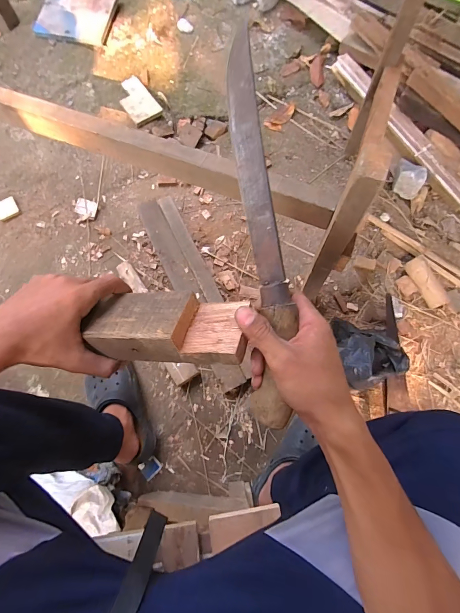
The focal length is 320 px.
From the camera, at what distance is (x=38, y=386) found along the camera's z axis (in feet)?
2.573

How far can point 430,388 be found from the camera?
0.792 m

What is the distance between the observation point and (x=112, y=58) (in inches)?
43.53

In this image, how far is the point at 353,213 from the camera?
0.468 metres

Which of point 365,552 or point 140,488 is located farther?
point 140,488

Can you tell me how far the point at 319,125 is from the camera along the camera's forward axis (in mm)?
1015

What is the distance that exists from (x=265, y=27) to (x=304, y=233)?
0.819m

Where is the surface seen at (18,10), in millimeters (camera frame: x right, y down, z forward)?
(-765, -1073, 1160)

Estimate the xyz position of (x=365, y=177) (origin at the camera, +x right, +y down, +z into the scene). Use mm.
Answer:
(170, -163, 405)

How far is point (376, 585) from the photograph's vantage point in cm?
26.6

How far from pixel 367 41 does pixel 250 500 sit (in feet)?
4.205

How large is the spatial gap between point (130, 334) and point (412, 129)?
1053 millimetres

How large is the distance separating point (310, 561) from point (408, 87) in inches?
44.02

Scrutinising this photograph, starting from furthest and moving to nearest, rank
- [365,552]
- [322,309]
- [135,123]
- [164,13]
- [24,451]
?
[164,13] > [135,123] > [322,309] > [24,451] > [365,552]

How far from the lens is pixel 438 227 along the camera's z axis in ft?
3.019

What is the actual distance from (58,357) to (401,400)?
2.543 ft

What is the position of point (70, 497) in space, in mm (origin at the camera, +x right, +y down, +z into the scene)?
(-313, 375, 628)

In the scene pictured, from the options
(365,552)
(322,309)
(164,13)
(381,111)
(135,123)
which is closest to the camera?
(365,552)

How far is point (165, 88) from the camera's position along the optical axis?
106.4 centimetres

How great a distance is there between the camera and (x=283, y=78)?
1.080 metres

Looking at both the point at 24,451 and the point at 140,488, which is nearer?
the point at 24,451

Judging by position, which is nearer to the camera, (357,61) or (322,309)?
(322,309)

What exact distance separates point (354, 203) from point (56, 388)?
2.538 feet
